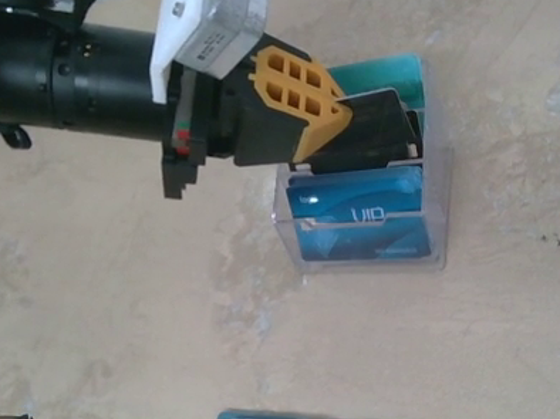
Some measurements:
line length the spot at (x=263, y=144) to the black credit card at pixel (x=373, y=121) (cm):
6.8
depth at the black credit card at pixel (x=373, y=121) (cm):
32.8
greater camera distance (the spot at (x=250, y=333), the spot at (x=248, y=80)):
spot at (x=250, y=333)
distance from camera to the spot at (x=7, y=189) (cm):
63.7
